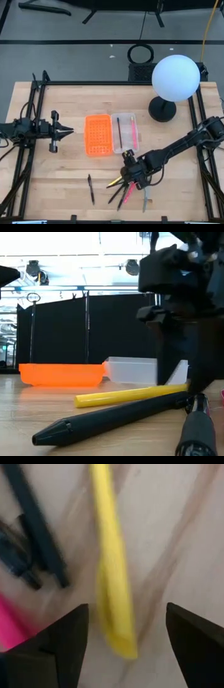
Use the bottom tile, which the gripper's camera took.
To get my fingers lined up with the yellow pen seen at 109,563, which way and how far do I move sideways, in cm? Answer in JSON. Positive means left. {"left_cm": 0.9}
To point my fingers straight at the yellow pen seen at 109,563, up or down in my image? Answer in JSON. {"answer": "up"}
